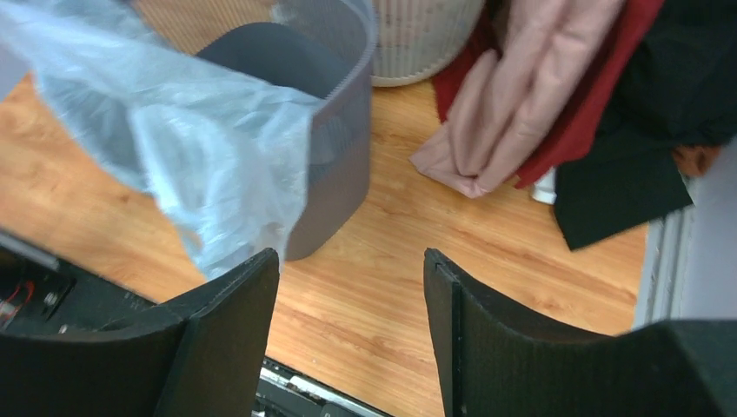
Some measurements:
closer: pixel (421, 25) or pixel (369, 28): Pixel (369, 28).
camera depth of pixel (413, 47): 52 centimeters.
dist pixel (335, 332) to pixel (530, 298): 26 centimeters.
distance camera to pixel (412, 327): 50 centimeters.
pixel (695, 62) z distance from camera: 50 centimeters.
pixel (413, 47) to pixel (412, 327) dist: 38 centimeters.
